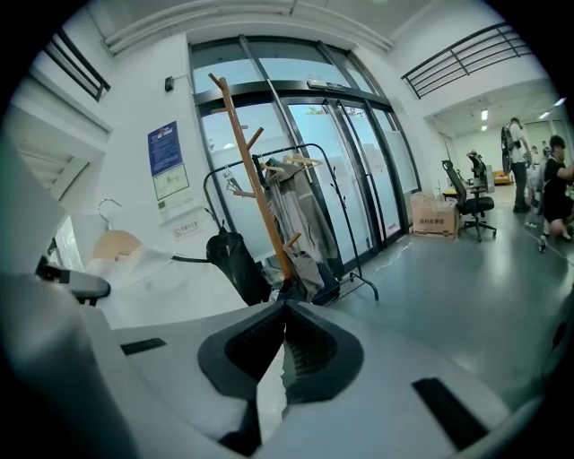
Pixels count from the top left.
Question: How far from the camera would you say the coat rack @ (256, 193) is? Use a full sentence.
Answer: The coat rack @ (256, 193) sits 17.4 inches from the camera.

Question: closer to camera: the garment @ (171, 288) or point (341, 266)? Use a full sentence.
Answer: The nearer to the camera, of the garment @ (171, 288) and point (341, 266), is the garment @ (171, 288).

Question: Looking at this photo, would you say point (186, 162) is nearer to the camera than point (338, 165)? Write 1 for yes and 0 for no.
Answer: 1

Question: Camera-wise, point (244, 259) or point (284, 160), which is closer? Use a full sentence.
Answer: Between point (244, 259) and point (284, 160), the one closer to the camera is point (244, 259).

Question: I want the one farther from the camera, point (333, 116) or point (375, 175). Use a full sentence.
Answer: Of the two, point (333, 116) and point (375, 175), the farther is point (375, 175).

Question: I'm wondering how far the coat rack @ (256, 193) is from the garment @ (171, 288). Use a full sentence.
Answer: Between the garment @ (171, 288) and the coat rack @ (256, 193), the distance is 14.3 inches.

